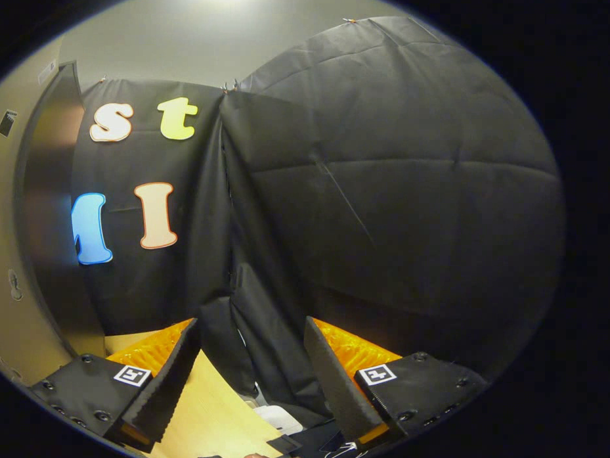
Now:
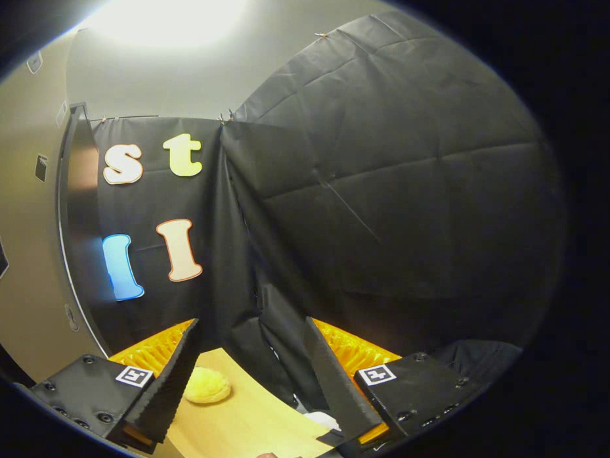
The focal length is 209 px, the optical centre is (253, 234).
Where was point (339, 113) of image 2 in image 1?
[354, 94]
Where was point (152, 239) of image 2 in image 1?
[128, 201]
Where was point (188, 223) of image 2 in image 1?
[169, 187]
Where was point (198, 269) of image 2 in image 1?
[173, 237]
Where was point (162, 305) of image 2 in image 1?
[129, 273]
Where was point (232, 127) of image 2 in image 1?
[233, 97]
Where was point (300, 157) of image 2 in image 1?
[300, 133]
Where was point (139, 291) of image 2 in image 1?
[107, 255]
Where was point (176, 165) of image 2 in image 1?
[167, 127]
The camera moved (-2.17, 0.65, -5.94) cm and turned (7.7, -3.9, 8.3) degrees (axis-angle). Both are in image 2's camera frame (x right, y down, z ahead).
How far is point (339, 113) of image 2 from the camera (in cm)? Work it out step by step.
Match in image 1: (354, 94)
Lens distortion: too large to triangulate
Depth by eye ≈ 45.8 cm
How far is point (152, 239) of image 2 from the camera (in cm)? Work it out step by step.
Match in image 1: (128, 201)
Lens distortion: too large to triangulate
Depth by eye ≈ 83.7 cm
